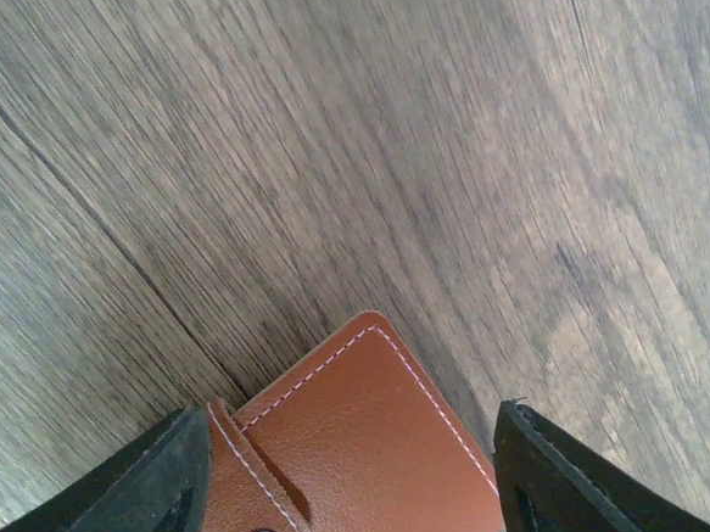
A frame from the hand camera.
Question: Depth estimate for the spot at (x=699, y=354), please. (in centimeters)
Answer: ~18.2cm

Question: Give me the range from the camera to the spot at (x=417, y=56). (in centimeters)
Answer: ~12.1cm

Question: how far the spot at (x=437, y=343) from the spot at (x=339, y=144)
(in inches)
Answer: ~2.4in

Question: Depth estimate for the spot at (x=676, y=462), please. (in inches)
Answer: ~7.3in

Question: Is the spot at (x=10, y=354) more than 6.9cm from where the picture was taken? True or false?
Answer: true

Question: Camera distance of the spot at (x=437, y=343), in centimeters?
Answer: ~13.4cm

